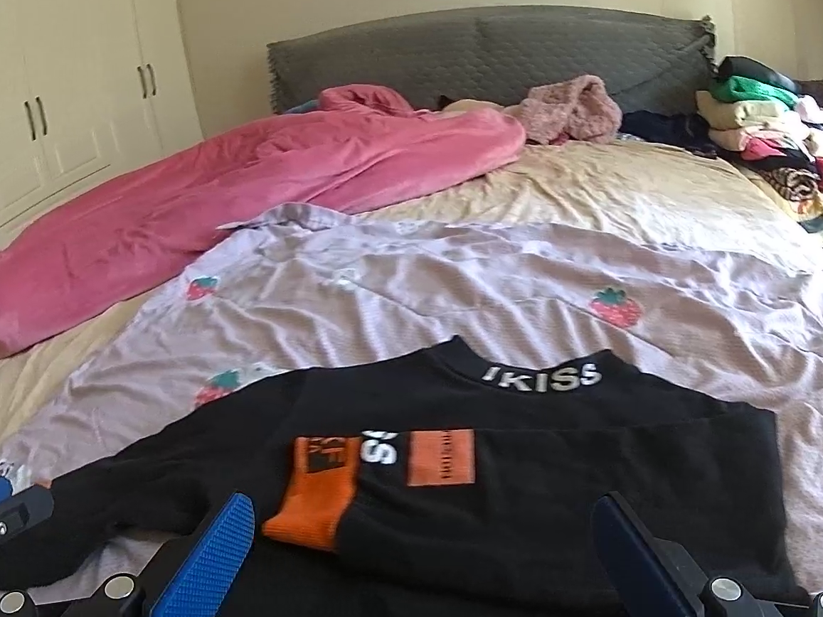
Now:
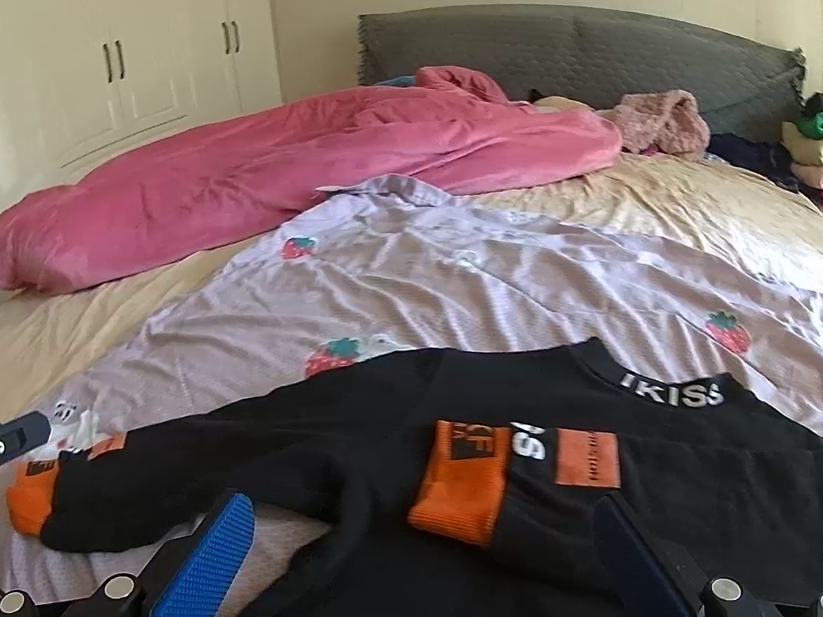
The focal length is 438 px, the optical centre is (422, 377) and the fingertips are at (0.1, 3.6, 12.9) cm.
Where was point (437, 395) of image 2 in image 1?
[299, 414]
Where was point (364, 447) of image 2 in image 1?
[230, 470]
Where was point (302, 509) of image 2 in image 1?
[180, 530]
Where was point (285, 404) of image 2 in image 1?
[169, 439]
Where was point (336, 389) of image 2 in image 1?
[210, 419]
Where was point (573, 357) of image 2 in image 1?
[432, 359]
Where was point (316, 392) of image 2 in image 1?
[192, 424]
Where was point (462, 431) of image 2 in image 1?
[317, 445]
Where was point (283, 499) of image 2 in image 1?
[161, 523]
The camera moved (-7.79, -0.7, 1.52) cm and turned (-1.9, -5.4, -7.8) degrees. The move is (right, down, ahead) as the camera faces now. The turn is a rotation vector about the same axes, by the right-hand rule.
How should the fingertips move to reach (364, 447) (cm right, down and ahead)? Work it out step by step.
In image 1: (230, 470)
Lens distortion: too large to triangulate
Depth: about 28.4 cm
Right of the camera = (x - centre x) * depth / focal length = (364 - 422) * 28.4 / 438 = -3.8 cm
Down from the camera = (y - centre y) * depth / focal length = (447 - 377) * 28.4 / 438 = 4.5 cm
Offset = (right, down, depth) - fingertips = (-3.8, 4.5, 28.4) - (0.1, 3.6, 12.9) = (-3.9, 0.9, 15.5) cm
Between the fingers? no
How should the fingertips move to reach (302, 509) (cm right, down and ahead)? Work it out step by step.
In image 1: (180, 530)
Lens distortion: too large to triangulate
Depth: about 25.2 cm
Right of the camera: about -7.3 cm
Down from the camera: about 8.1 cm
Offset = (right, down, depth) - fingertips = (-7.3, 8.1, 25.2) - (0.1, 3.6, 12.9) = (-7.4, 4.5, 12.3) cm
Between the fingers? no
